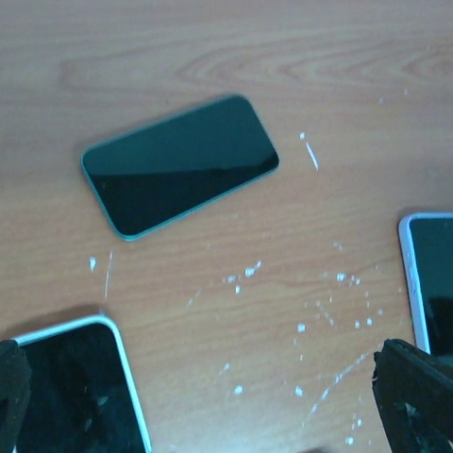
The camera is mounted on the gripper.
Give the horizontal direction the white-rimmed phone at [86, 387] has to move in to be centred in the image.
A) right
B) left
A
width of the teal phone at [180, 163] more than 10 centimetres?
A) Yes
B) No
B
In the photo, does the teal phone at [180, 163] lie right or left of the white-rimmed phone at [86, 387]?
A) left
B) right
B
